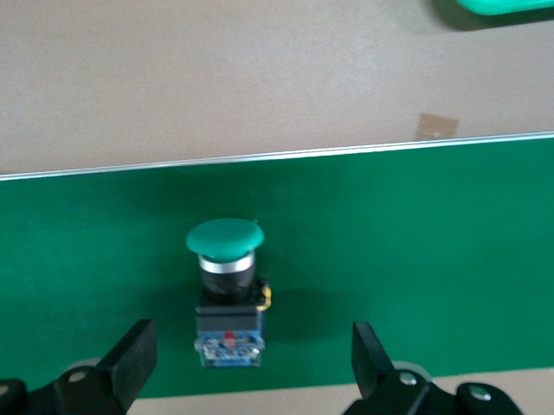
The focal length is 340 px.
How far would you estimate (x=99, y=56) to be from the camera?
0.228 m

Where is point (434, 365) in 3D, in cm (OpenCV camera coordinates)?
(9.9, 10.0, 21.2)

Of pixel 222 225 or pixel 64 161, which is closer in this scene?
pixel 222 225

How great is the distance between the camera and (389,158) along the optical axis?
0.179m

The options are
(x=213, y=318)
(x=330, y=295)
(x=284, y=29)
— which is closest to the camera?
(x=213, y=318)

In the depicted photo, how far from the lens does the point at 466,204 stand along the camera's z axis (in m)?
0.186

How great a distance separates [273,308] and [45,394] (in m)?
0.120

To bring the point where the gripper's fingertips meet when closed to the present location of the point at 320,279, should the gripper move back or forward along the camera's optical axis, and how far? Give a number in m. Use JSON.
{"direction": "forward", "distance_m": 0.032}

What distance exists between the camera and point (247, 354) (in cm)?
18.0

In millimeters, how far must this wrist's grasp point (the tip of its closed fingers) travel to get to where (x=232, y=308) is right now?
20

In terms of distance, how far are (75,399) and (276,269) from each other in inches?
4.56

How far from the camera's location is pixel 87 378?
0.345 feet

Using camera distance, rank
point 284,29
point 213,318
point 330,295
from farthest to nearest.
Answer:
1. point 284,29
2. point 330,295
3. point 213,318

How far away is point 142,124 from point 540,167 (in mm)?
251

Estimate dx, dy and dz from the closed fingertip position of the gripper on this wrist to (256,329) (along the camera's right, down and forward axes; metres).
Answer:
(-0.001, 0.004, 0.013)

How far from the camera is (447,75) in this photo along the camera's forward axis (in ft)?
0.768

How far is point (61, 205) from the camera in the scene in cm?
18.2

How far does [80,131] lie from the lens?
24.0 centimetres

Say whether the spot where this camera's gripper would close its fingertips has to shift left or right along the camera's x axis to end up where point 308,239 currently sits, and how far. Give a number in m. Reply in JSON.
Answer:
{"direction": "right", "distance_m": 0.027}

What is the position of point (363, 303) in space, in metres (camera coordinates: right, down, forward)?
(0.050, 0.056, 0.200)

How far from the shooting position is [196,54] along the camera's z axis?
0.750ft

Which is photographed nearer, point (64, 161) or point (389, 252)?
point (389, 252)

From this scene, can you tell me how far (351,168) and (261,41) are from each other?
11.5 cm

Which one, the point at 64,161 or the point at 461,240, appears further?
the point at 64,161

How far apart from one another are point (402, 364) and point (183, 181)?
0.176 metres

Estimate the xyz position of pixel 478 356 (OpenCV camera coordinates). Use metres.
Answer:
(0.126, 0.094, 0.210)

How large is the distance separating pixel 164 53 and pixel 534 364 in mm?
318
